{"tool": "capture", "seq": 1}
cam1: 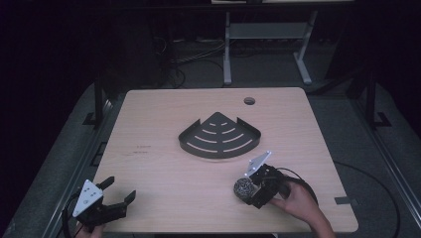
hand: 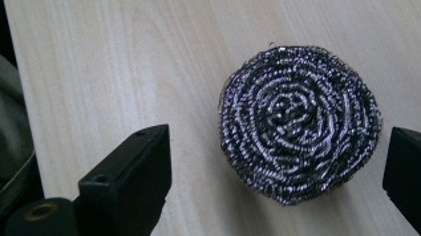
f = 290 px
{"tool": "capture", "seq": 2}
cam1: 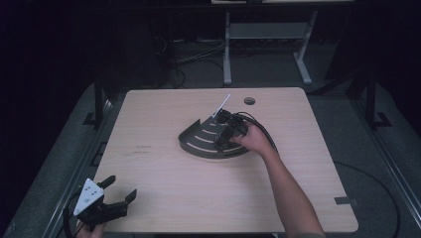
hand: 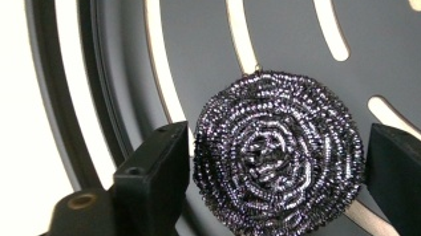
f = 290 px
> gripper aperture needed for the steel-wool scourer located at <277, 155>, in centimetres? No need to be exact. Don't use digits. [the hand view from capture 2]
Five centimetres.
